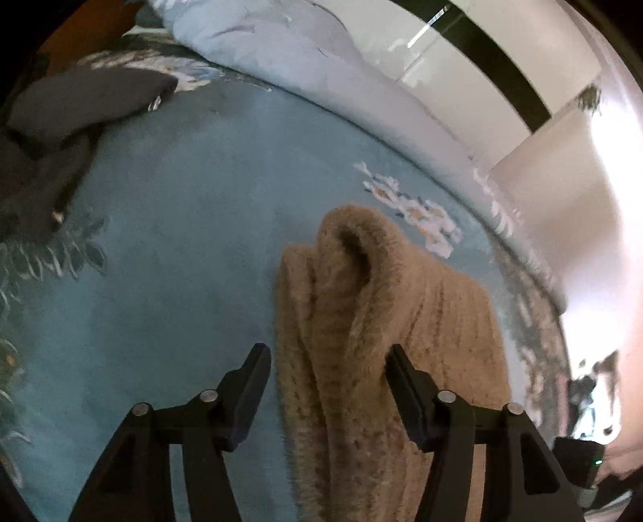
folded tan knit sweater visible: yep
est. distance the teal floral bedspread at <180, 240> to point <163, 282>: 3.2 centimeters
the pale blue floral quilt at <321, 73> range from camera: 33.5 centimeters
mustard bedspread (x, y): not visible
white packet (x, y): no white packet visible
